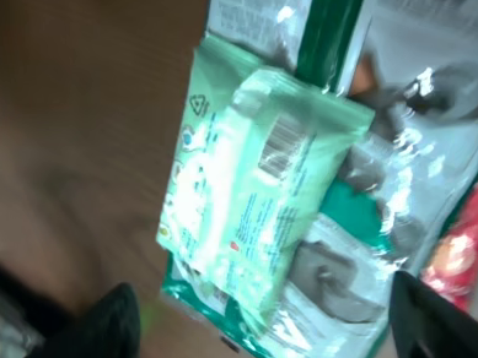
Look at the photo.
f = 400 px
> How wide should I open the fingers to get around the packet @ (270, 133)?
7.1 cm
